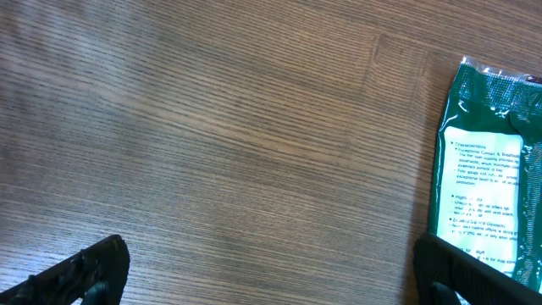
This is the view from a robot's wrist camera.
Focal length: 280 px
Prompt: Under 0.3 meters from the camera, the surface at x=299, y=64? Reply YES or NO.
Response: YES.

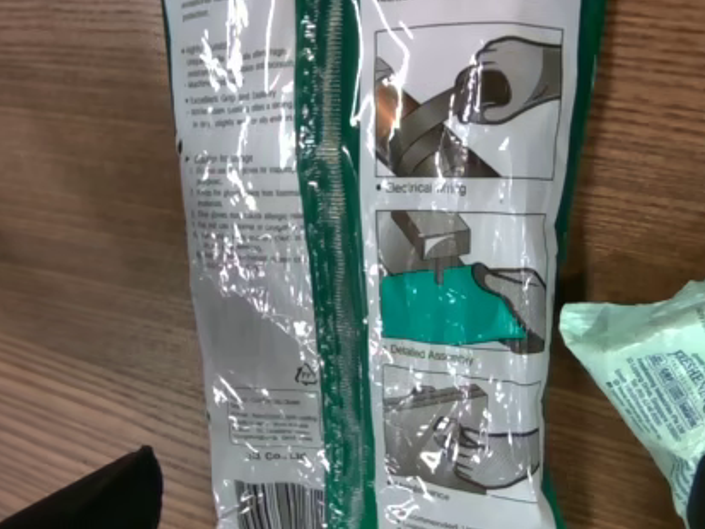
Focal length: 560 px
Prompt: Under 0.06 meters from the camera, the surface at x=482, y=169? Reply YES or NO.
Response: NO.

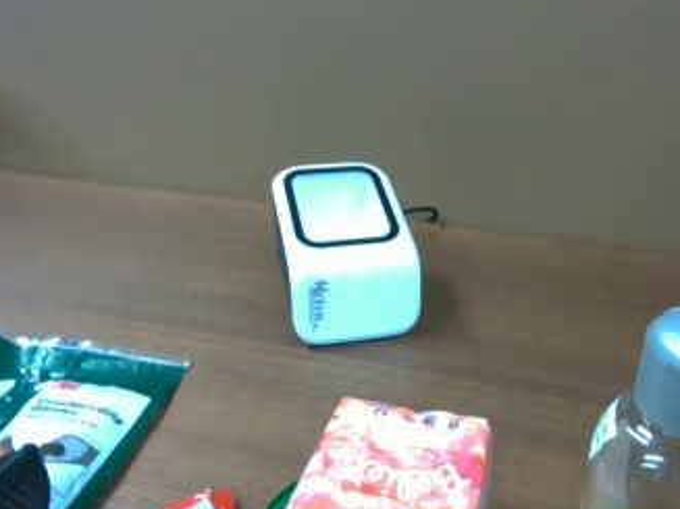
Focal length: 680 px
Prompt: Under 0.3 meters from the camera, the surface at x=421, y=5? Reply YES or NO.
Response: NO.

